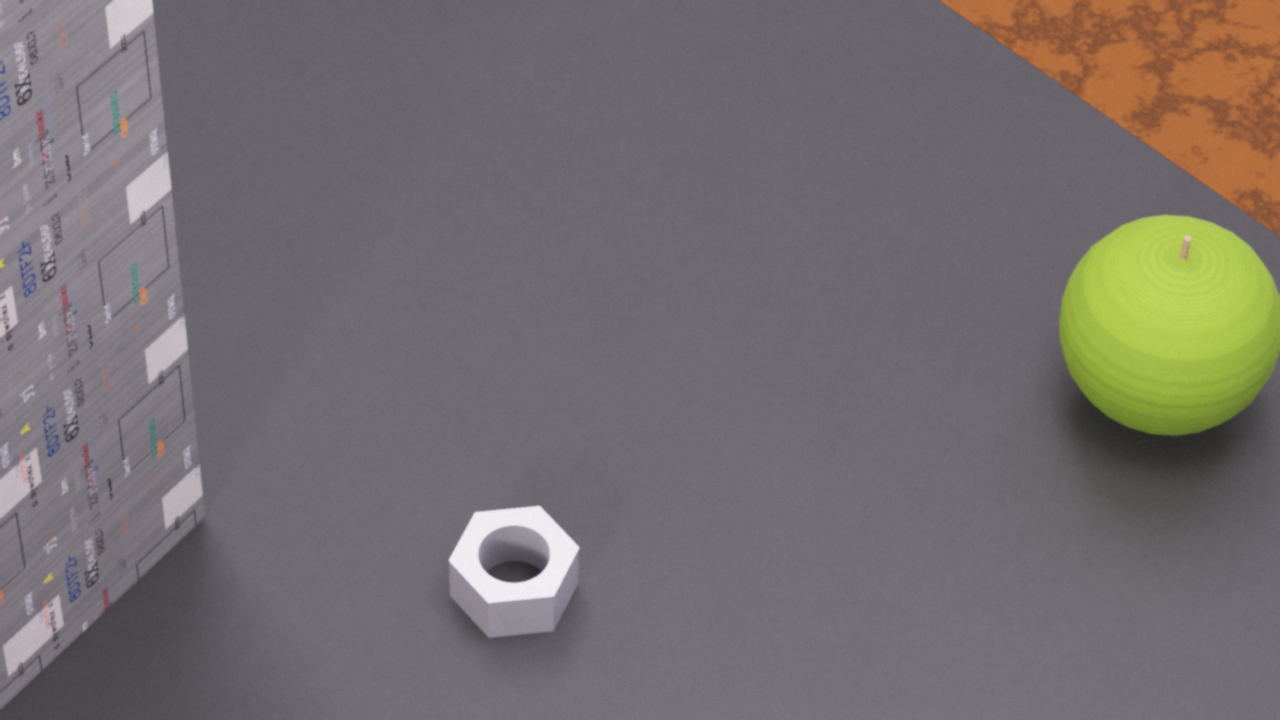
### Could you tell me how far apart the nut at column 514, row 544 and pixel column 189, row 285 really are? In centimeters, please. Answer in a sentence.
distance from the nut at column 514, row 544 to pixel column 189, row 285 is roughly 17 cm

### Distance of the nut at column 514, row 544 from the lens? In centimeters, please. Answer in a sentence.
Looking through the camera, the nut at column 514, row 544 is about 136 cm away.

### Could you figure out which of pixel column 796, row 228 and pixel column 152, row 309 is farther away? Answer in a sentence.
Given pixel column 796, row 228 and pixel column 152, row 309, the farther one from the lens is pixel column 796, row 228.

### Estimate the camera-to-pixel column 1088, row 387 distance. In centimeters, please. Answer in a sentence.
The z-distance from the camera to pixel column 1088, row 387 is 138 cm.

